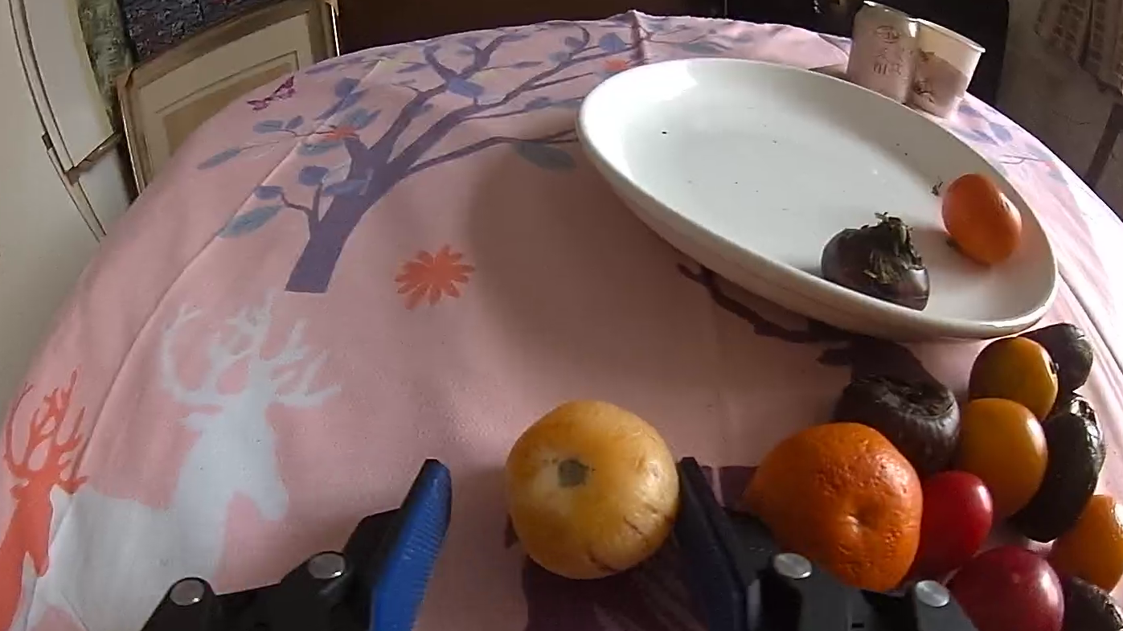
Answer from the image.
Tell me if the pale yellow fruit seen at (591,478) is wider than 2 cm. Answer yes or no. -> Yes
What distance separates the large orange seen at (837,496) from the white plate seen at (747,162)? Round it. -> 20 cm
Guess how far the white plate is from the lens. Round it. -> 24 cm
